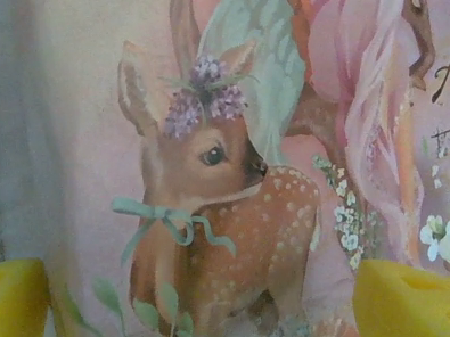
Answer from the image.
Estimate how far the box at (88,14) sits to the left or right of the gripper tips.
left by 1.9 cm
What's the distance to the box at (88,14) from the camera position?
7.2 cm
